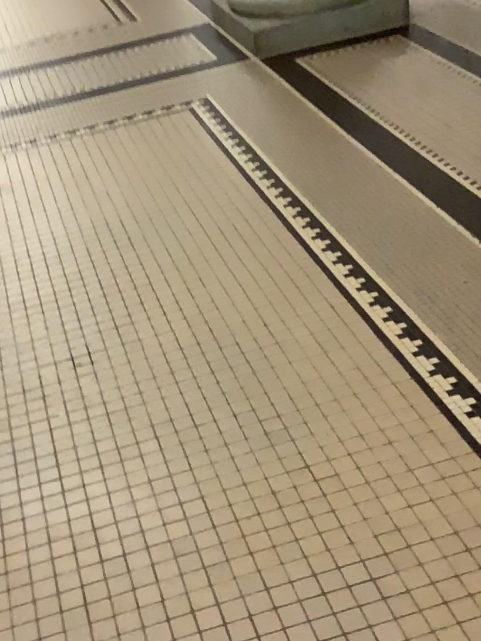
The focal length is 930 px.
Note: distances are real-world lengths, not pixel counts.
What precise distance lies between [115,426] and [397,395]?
2.06 feet

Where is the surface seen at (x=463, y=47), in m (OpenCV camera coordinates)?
(0.94, -1.15, 4.00)

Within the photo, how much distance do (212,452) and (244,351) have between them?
1.21 feet

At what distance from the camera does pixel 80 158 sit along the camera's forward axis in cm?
351

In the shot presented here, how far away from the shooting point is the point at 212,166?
3271 millimetres

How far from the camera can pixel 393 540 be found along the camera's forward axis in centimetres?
171

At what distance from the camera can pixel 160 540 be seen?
70.1 inches

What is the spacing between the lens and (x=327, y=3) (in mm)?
4230

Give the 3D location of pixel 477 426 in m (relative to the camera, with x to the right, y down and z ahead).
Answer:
(0.48, 0.22, 1.94)

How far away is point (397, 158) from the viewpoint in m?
3.12

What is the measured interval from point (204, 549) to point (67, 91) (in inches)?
117

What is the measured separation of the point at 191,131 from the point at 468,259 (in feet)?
4.76

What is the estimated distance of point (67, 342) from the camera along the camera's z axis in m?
2.42

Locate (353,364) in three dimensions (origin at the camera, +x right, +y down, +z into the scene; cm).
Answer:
(26, 10, 217)

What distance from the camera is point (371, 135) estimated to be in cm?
331

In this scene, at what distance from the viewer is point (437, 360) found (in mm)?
2144
